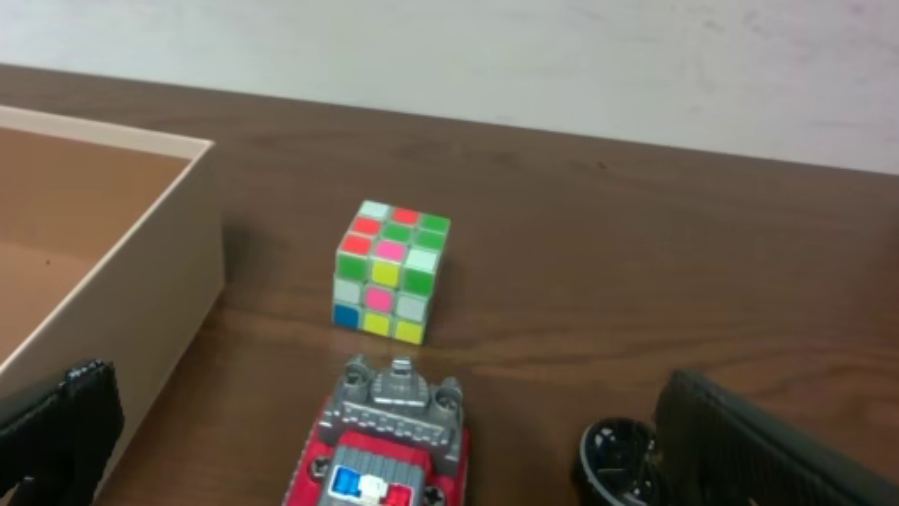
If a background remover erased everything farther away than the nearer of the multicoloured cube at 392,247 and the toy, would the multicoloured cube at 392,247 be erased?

yes

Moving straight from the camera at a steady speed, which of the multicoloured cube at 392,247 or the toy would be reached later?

the multicoloured cube

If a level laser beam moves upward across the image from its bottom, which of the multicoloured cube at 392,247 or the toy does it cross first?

the toy

